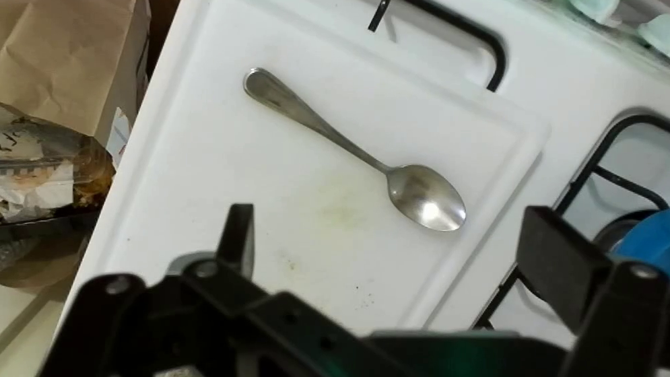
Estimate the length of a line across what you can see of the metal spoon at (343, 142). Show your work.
Real span ≈ 20.4 cm
Endpoints: (245, 76), (463, 222)
Span in the image = sqrt((463 - 245)^2 + (222 - 76)^2) = 262 px
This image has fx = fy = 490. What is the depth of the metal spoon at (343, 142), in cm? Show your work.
Depth = focal length * real span / span in the image = 490 * 20.4 / 262 = 38.2 cm
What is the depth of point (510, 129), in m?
0.37
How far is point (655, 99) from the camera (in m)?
0.40
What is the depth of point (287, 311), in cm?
9.3
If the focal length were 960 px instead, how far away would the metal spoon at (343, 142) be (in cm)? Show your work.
Depth = focal length * real span / span in the image = 960 * 20.4 / 262 = 74.7 cm
